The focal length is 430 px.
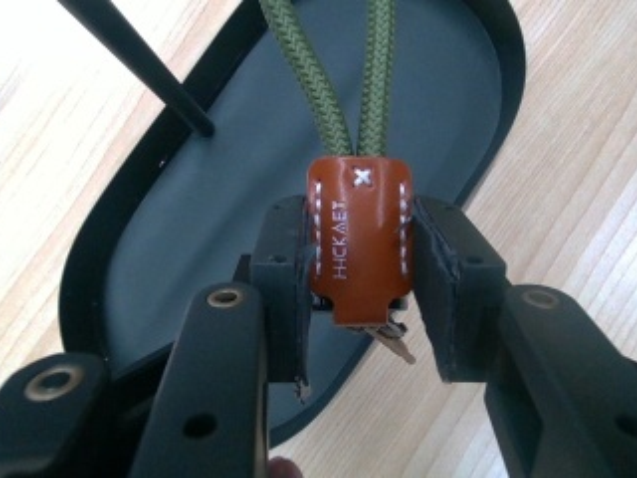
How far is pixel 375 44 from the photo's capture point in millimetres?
100

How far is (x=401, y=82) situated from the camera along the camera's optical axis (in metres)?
0.246

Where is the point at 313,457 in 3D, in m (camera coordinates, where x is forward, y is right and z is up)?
(0.233, -0.002, -0.118)

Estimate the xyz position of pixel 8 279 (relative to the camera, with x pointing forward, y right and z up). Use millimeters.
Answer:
(255, -180, -24)

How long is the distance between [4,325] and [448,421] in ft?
0.843

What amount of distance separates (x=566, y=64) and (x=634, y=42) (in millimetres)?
40

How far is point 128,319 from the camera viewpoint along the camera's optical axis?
24.7cm

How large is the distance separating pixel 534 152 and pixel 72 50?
0.278 metres

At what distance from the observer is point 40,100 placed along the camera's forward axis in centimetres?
26.2

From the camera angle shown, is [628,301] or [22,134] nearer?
[628,301]

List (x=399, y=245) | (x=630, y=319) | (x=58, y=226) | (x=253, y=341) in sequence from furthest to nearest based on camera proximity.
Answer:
(x=58, y=226)
(x=630, y=319)
(x=399, y=245)
(x=253, y=341)

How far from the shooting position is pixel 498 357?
0.078 metres

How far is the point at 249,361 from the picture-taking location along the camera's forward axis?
0.062m

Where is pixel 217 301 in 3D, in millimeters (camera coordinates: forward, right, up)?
(78, -18, -11)

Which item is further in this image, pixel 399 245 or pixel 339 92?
pixel 339 92

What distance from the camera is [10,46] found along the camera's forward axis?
26.7 cm

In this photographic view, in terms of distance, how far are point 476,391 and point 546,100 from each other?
0.542 ft

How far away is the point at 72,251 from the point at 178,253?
5.2 cm

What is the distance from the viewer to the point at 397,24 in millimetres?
251

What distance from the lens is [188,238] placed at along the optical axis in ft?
0.813

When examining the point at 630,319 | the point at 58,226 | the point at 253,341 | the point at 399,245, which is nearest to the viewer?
the point at 253,341

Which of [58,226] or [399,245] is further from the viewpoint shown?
[58,226]

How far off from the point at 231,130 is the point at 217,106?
1.7 centimetres
